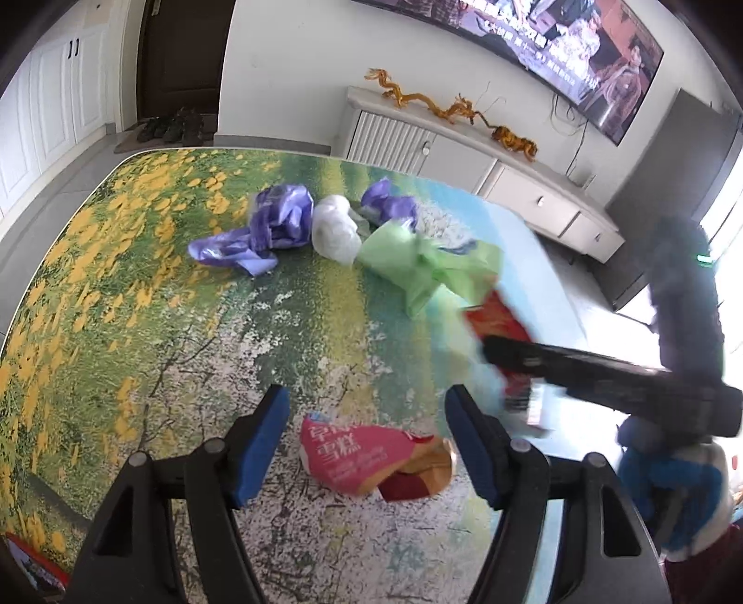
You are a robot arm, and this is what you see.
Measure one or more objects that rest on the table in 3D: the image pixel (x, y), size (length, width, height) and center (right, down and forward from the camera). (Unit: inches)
- purple plastic wrapper: [282, 219], [3.3, 1.6, 1.9], [-2.9, -1.7, 6.8] in

